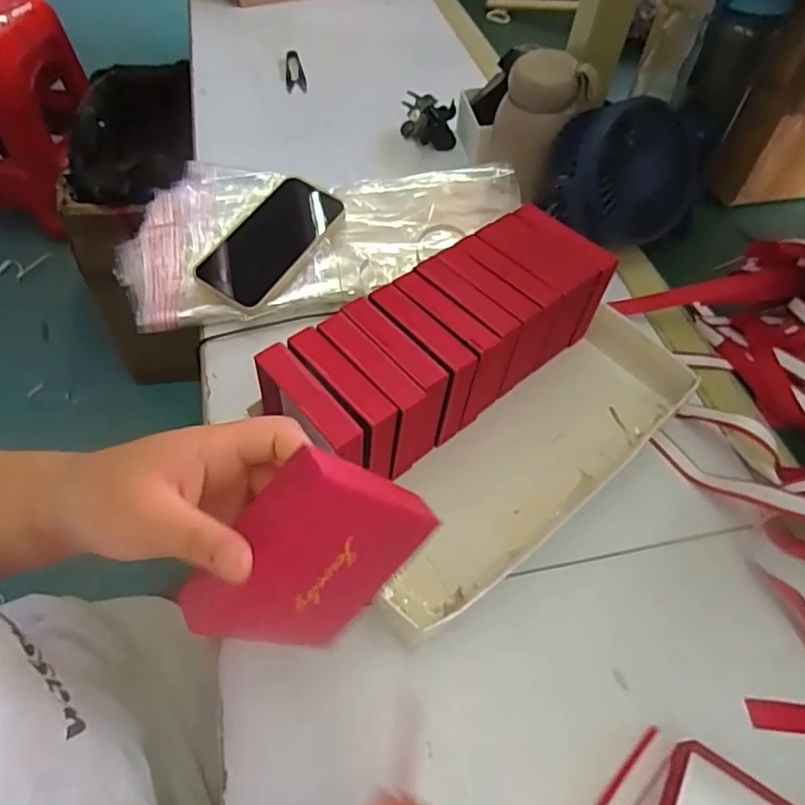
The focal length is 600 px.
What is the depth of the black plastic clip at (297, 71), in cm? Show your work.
Opposite edges: (288, 50), (292, 90)
Real span ≈ 5.5 cm
Span in pixels = √((292 − 288)² + (90 − 50)²) = 40 px
Depth = focal length × real span / span in pixels = 600 × 5.5 / 40 = 82.5 cm
